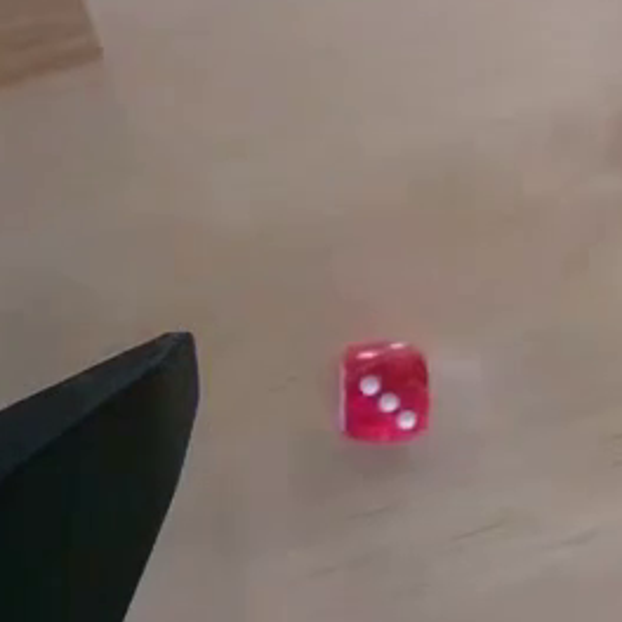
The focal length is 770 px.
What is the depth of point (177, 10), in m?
0.122
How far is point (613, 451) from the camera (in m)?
0.141
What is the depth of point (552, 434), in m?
0.139
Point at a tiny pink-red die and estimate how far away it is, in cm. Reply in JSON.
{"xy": [382, 392], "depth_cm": 12.4}
